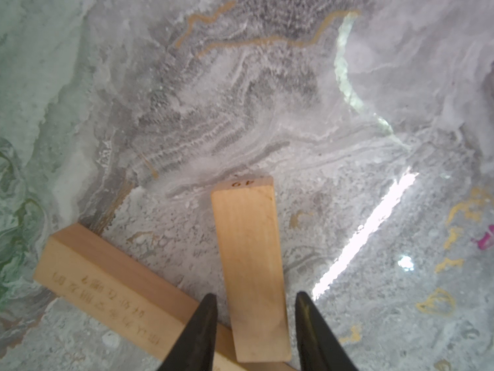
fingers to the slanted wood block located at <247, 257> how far That's about 2.2 cm.
